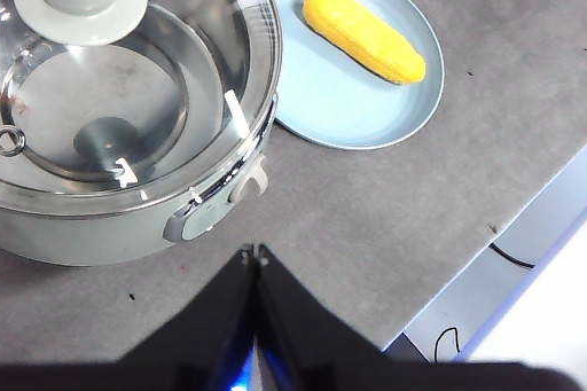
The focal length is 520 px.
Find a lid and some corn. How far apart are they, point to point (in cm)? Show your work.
Lid: at (60, 115), depth ≈ 38.0 cm
Corn: at (335, 15), depth ≈ 47.9 cm
Difference across the image ≈ 23.8 cm
Depth difference = 47.9 - 38.0 = 9.9 cm
Straight-line distance = √(difference across the image² + depth difference²) = √(23.8² + 9.9²) = 25.8 cm
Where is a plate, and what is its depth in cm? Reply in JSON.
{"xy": [335, 103], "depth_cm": 47.9}
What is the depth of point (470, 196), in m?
0.48
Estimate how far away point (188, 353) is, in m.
0.08
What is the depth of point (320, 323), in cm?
9.0
